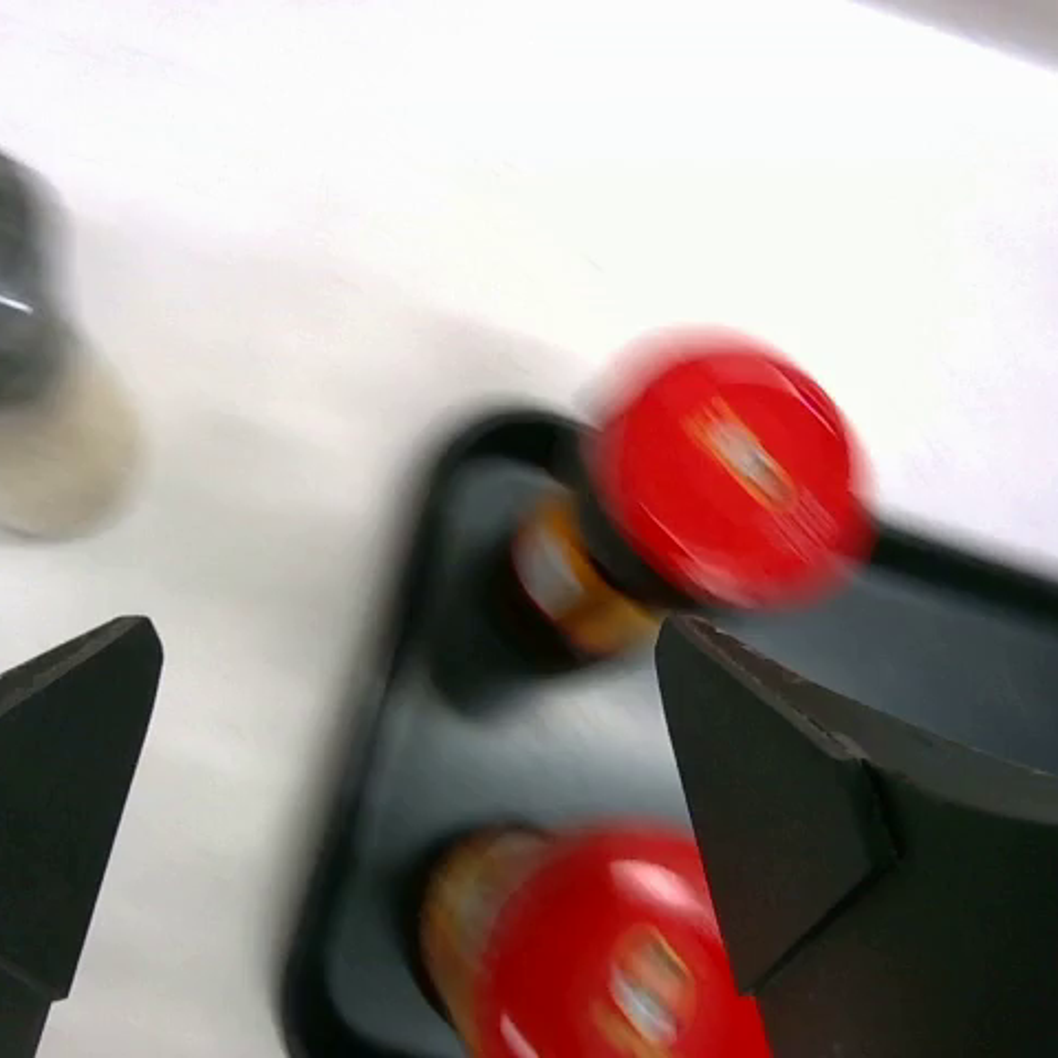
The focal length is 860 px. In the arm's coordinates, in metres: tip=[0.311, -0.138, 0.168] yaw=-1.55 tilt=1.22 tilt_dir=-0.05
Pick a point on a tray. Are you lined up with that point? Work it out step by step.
Tray: at (959, 644)
Going straight down, the gripper lands at: (333, 737)
Offset right in the image ≈ 0.251 m
Offset up in the image ≈ 0.040 m
Image right, in the arm's axes = (cos(yaw), sin(yaw)) = (cos(-1.55), sin(-1.55)) = (0.021, -1.000)
Image up, in the arm's axes = (-sin(yaw), cos(yaw)) = (1.000, 0.021)
Move = offset right × image right + offset up × image up = 0.251 × (0.021, -1.000) + 0.040 × (1.000, 0.021) = (0.045, -0.250) m
New position = tip + move = (0.311, -0.138) + (0.045, -0.250) = (0.356, -0.388) m
Distance to move = √(0.045² + (-0.250)²) = 0.254 m
Lined up (within 0.02 m)? 0.254 ≥ 0.02, so no
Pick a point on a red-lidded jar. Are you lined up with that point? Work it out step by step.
Red-lidded jar: at (571, 946)
Going straight down, the gripper lands at: (333, 737)
Offset right in the image ≈ 0.034 m
Offset up in the image ≈ -0.052 m
Image right, in the arm's axes = (cos(yaw), sin(yaw)) = (cos(-1.55), sin(-1.55)) = (0.021, -1.000)
Image up, in the arm's axes = (-sin(yaw), cos(yaw)) = (1.000, 0.021)
Move = offset right × image right + offset up × image up = 0.034 × (0.021, -1.000) + (-0.052) × (1.000, 0.021) = (-0.051, -0.035) m
New position = tip + move = (0.311, -0.138) + (-0.051, -0.035) = (0.260, -0.173) m
Distance to move = √((-0.051)² + (-0.035)²) = 0.062 m
Lined up (within 0.02 m)? 0.062 ≥ 0.02, so no
